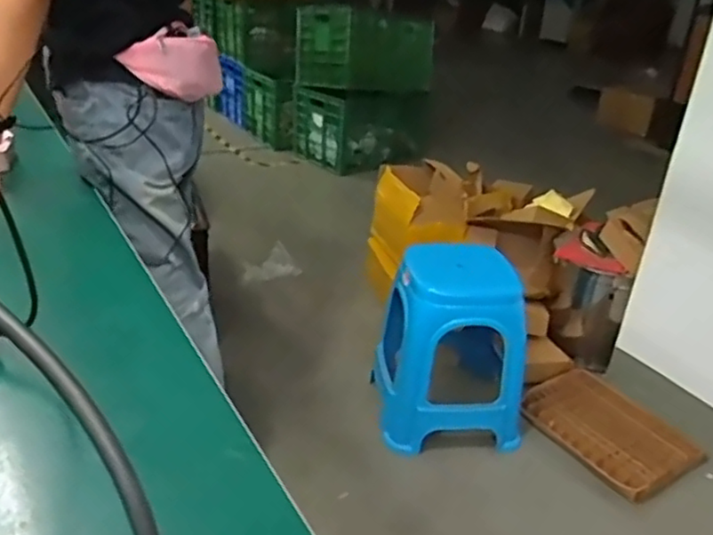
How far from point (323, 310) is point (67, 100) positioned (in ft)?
3.910

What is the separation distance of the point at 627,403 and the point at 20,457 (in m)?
1.634

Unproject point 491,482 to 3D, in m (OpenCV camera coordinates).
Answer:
(0.328, 0.523, 1.591)

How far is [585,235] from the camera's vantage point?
2.014 m

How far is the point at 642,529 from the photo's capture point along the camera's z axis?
1.511 meters

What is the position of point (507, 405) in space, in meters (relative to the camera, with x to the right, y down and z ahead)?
(0.379, 0.348, 1.644)

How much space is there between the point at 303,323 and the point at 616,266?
0.983 meters

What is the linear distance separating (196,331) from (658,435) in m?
1.242

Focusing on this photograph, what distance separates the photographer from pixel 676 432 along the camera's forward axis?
5.673ft

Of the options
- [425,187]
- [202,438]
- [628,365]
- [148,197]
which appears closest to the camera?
[202,438]

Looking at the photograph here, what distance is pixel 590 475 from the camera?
1629 millimetres

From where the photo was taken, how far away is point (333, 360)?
6.968 ft

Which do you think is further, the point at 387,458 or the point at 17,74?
the point at 387,458

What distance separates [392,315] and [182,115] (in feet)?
2.448

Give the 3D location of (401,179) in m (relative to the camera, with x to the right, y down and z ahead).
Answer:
(0.159, -0.314, 2.314)

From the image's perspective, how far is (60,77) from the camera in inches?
43.89

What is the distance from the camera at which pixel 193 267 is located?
1.290 meters

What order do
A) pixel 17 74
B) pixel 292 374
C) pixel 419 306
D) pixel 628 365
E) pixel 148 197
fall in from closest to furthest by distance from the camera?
1. pixel 17 74
2. pixel 148 197
3. pixel 419 306
4. pixel 628 365
5. pixel 292 374

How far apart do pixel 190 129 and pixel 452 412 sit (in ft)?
3.074

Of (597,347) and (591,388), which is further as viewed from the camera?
(597,347)

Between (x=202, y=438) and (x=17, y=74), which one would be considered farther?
(x=17, y=74)

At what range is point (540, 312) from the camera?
6.698 ft

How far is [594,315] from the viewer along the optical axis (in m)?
2.097
